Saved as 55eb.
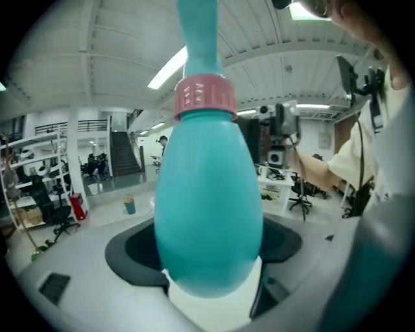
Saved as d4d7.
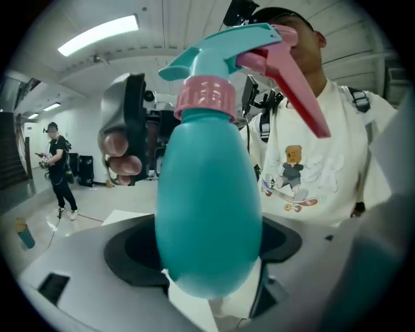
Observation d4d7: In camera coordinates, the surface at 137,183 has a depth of 288.5 centimeters.
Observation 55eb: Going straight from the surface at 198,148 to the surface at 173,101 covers 344.3 centimeters.
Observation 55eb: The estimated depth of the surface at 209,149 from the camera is 10.9 centimeters.
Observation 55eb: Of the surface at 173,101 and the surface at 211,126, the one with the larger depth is the surface at 173,101.
